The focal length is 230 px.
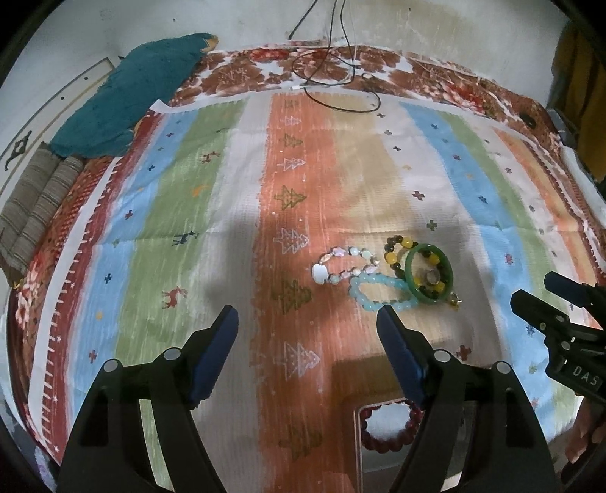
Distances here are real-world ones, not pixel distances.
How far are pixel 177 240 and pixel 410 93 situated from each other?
679mm

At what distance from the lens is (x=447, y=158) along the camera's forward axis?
35.9cm

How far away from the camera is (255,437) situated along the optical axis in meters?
0.155

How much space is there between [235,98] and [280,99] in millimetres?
121

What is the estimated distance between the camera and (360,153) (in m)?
0.349

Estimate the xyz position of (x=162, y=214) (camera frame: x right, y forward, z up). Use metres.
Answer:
(-0.208, 0.287, 0.052)

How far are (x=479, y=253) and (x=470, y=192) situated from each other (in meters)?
0.127

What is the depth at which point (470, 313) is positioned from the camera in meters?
0.221

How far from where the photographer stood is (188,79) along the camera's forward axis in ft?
1.691

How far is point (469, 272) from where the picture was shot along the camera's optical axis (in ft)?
0.808

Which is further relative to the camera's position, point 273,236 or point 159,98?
point 159,98

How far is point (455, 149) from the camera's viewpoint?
14.94 inches

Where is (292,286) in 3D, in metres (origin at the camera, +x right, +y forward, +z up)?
(-0.015, 0.238, -0.037)

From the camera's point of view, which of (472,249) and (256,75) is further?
(256,75)

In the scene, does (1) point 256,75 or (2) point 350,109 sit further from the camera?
(1) point 256,75

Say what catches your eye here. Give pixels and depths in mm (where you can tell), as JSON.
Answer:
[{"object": "teal cloth", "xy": [125, 99]}, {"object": "light blue bead bracelet", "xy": [381, 292]}, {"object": "metal tin", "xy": [358, 455]}, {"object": "dark red bead bracelet", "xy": [383, 442]}, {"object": "striped cloth", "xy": [182, 190], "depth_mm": 309}, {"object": "green bangle", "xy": [430, 273]}]

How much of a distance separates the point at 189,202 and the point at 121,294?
16.1cm

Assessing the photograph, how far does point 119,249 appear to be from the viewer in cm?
25.9
